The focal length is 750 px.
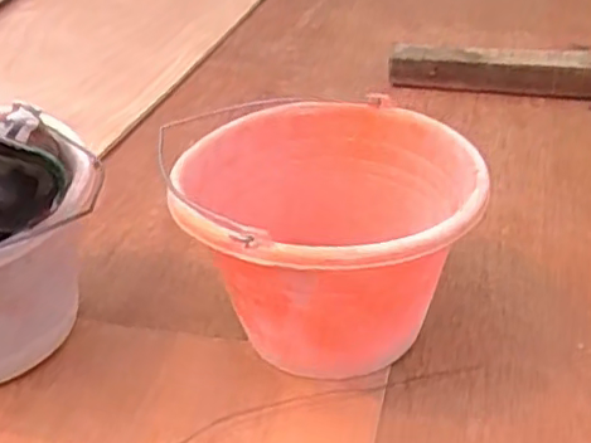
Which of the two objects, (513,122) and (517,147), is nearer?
(517,147)

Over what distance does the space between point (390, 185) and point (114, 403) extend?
1.033ft

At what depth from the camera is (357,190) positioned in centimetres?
72.4

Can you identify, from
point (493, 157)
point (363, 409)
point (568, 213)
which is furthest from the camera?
point (493, 157)

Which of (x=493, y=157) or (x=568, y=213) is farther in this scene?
(x=493, y=157)

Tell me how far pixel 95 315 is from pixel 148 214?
0.604ft

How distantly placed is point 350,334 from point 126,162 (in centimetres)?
50.1

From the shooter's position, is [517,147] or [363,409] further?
[517,147]

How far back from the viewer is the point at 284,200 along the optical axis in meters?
0.729

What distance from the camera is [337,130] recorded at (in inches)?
28.21

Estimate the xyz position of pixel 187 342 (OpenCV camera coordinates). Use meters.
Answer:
(-0.098, 0.110, 0.685)

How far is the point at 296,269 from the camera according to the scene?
1.709 feet

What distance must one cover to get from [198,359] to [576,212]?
1.506 feet

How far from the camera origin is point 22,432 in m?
0.618

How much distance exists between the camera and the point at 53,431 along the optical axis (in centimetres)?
61.6

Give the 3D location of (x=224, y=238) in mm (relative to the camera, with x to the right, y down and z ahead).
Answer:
(-50, 12, 535)

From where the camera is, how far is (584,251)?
2.549 ft

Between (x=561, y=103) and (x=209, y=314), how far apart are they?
636mm

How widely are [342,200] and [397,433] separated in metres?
0.239

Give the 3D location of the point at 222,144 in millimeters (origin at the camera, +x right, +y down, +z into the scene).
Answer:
(-66, -70, 682)

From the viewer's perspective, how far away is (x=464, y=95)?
1.122 m

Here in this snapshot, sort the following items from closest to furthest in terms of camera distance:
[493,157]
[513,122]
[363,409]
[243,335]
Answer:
[363,409]
[243,335]
[493,157]
[513,122]

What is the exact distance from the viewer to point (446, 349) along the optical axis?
0.657 meters
